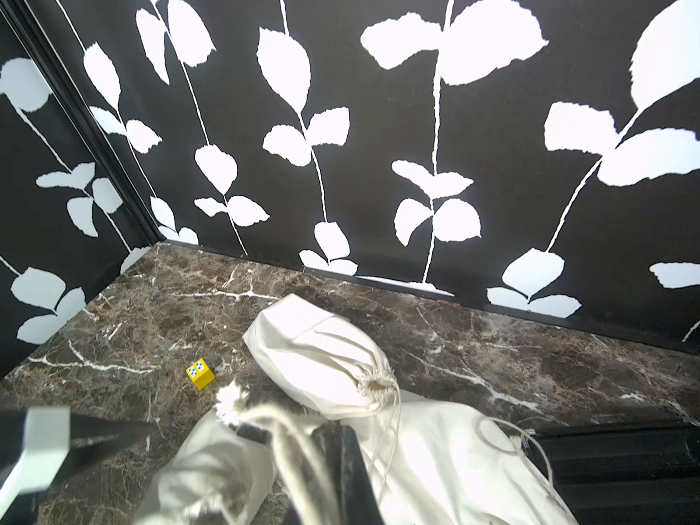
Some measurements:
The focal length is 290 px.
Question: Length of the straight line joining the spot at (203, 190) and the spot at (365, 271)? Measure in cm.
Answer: 40.2 cm

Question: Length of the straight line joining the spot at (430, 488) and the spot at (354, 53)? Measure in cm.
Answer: 48.1 cm

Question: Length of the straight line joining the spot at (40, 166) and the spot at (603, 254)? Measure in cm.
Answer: 101.6 cm

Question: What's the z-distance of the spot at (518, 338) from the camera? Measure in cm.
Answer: 50.3 cm

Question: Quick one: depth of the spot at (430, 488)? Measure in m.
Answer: 0.290 m

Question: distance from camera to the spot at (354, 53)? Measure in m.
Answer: 0.395 m

